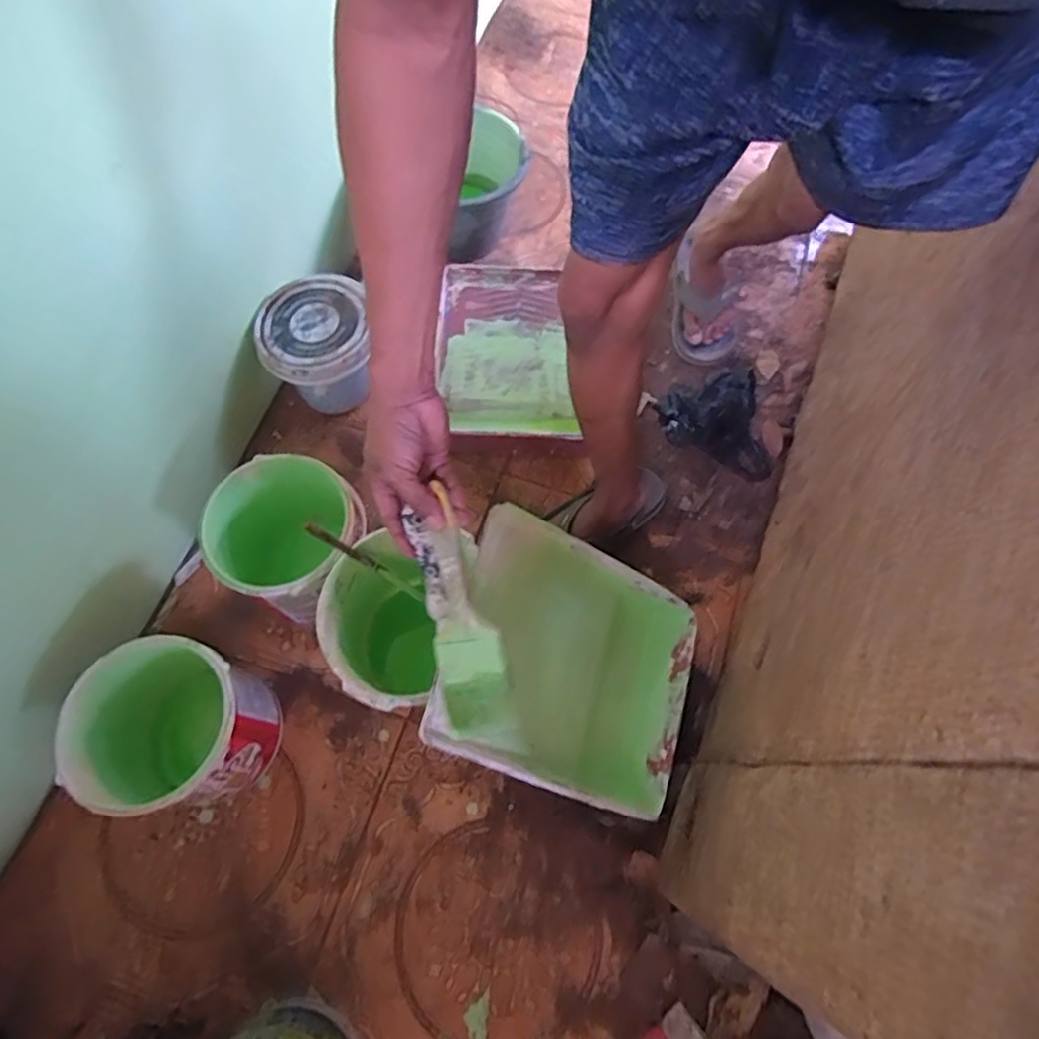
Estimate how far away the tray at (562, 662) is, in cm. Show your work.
Edge pixels: (427, 702), (668, 785)
Real size ≈ 30.9 cm
Size in the image = √((668 - 427)² + (785 - 702)²) = 255 px
Focal length ≈ 630 px
Distance = focal length × real size / size in the image = 630 × 30.9 / 255 = 76.3 cm
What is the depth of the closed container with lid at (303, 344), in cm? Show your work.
Edge pixels: (324, 274), (324, 414)
Real size ≈ 21.9 cm
Size in the image = 414 - 274 = 140 px
Distance = focal length × real size / size in the image = 630 × 21.9 / 140 = 98.5 cm
